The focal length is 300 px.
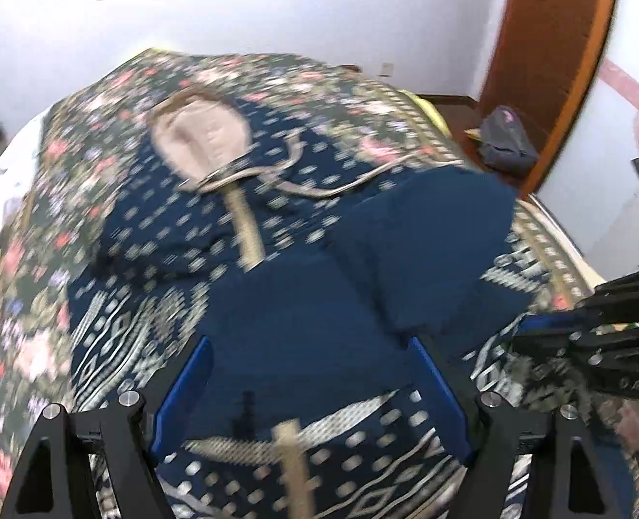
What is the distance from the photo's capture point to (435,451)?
0.479 ft

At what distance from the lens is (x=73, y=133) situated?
0.389 meters

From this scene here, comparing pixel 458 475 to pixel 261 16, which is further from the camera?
pixel 261 16

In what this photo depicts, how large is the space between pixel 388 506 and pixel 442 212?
249 millimetres

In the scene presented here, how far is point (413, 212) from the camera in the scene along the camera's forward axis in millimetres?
269

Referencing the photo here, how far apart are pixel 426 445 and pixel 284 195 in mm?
242

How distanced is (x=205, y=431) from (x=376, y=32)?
182.4cm

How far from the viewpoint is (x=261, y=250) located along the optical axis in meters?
0.271

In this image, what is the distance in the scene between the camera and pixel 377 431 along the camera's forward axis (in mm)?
169

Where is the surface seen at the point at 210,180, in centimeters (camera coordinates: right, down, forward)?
(-10.6, -7.8, 27.1)

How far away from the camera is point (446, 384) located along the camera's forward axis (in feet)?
0.261

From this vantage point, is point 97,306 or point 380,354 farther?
point 97,306

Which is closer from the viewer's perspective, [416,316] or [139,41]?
[416,316]

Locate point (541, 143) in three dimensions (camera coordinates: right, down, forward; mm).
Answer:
(1418, -733, 1403)

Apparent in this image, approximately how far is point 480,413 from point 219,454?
7.15 inches

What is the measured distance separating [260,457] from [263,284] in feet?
0.451

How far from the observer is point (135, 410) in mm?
63

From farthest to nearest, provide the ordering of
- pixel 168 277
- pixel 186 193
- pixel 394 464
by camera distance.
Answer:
pixel 186 193, pixel 168 277, pixel 394 464

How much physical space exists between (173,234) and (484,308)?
11.59 inches

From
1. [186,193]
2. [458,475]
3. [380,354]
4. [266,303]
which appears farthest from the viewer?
[186,193]

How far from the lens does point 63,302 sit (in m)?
0.247

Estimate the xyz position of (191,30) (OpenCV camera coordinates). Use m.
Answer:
(-0.562, -1.030, 0.955)

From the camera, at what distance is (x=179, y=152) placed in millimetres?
323
